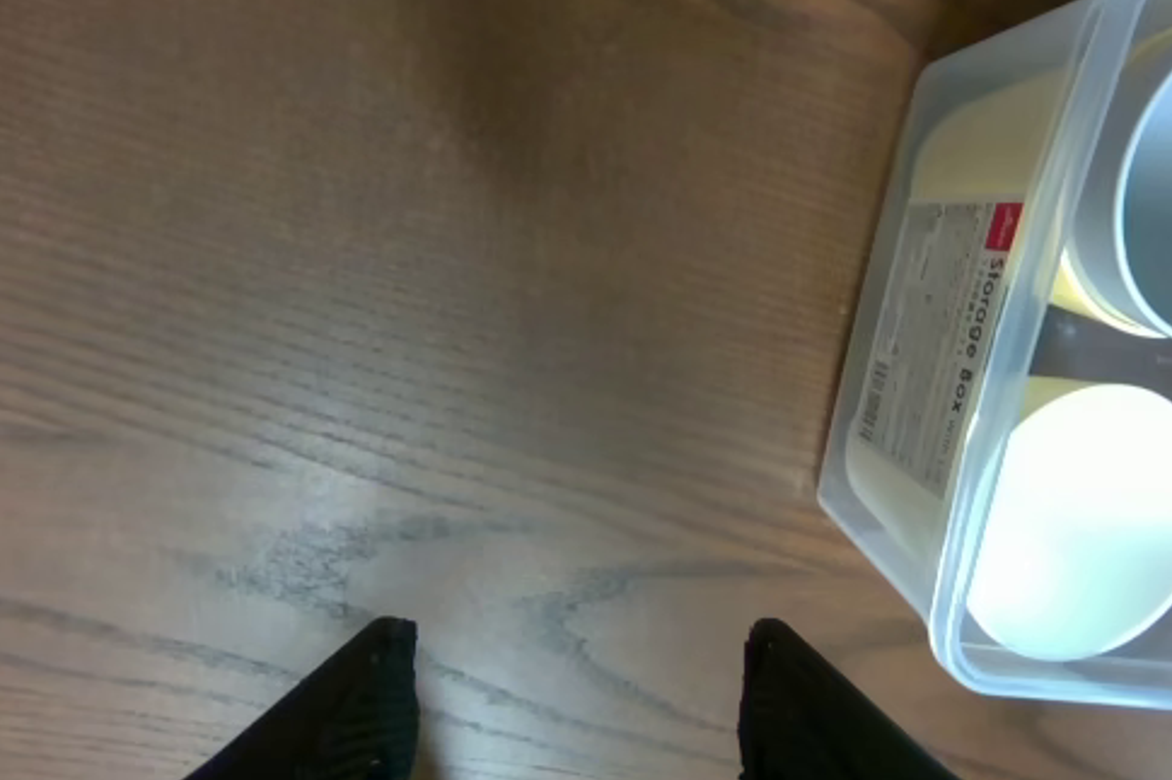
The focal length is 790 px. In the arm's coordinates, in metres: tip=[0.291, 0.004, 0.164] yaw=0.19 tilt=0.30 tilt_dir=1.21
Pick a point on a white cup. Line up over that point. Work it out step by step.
White cup: pixel (1100, 522)
Spot straight below the gripper: (479, 385)
Gap right in the picture ≈ 0.160 m
Gap up in the picture ≈ -0.023 m
Picture right, in the arm's axes = (cos(yaw), sin(yaw)) = (cos(0.19), sin(0.19)) = (0.982, 0.189)
Picture up, in the arm's axes = (-sin(yaw), cos(yaw)) = (-0.189, 0.982)
Move = gap right × picture right + gap up × picture up = 0.160 × (0.982, 0.189) + (-0.023) × (-0.189, 0.982) = (0.161, 0.008) m
Target = tip + move = (0.291, 0.004) + (0.161, 0.008) = (0.452, 0.012) m
Distance to move = √(0.161² + 0.008²) = 0.161 m
Lined up to begin with (within 0.02 m)? 0.161 ≥ 0.02, so no
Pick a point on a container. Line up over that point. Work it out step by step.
Container: pixel (960, 332)
Spot straight below the gripper: (479, 385)
Gap right in the picture ≈ 0.121 m
Gap up in the picture ≈ 0.028 m
Picture right, in the arm's axes = (cos(yaw), sin(yaw)) = (cos(0.19), sin(0.19)) = (0.982, 0.189)
Picture up, in the arm's axes = (-sin(yaw), cos(yaw)) = (-0.189, 0.982)
Move = gap right × picture right + gap up × picture up = 0.121 × (0.982, 0.189) + 0.028 × (-0.189, 0.982) = (0.114, 0.050) m
Target = tip + move = (0.291, 0.004) + (0.114, 0.050) = (0.405, 0.054) m
Distance to move = √(0.114² + 0.050²) = 0.124 m
Lined up to begin with (within 0.02 m)? 0.124 ≥ 0.02, so no
